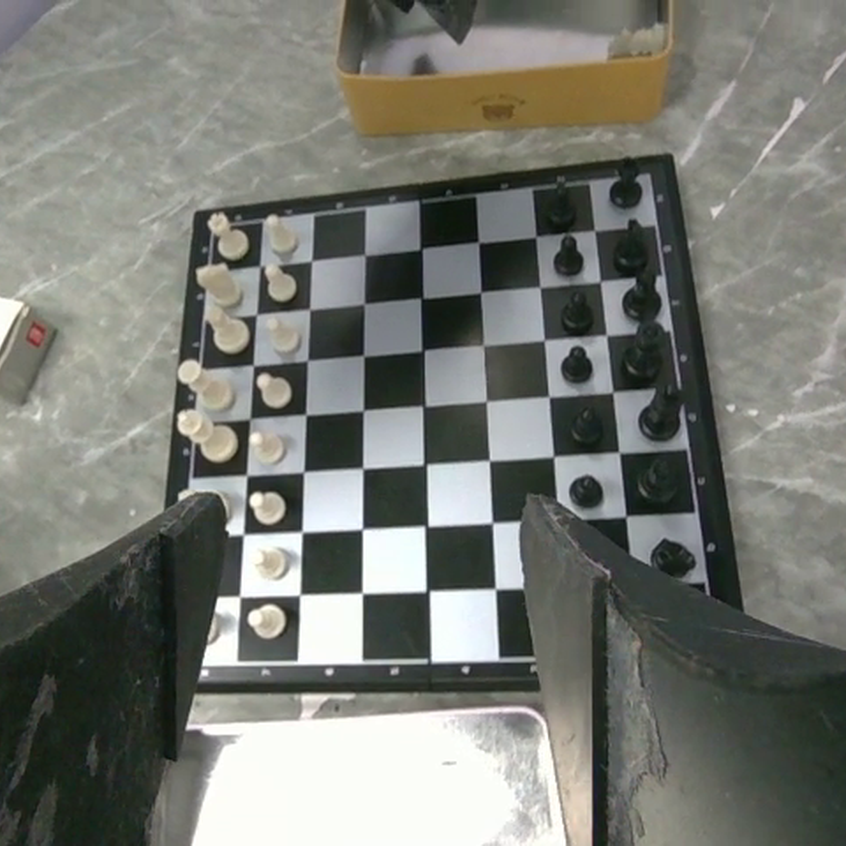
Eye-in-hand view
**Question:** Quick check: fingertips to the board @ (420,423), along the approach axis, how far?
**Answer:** Around 0.17 m to go.

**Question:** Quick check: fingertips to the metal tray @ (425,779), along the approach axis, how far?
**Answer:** Around 0.02 m to go.

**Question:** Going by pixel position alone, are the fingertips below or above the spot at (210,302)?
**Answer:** The fingertips appear below the spot at (210,302) in the picture.

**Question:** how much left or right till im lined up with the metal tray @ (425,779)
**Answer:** Looks like 0.02 m right.

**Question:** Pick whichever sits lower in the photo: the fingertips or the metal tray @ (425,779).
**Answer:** In the photo, the metal tray @ (425,779) appears lower than the fingertips.

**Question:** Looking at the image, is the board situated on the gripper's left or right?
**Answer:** Hmm, right.

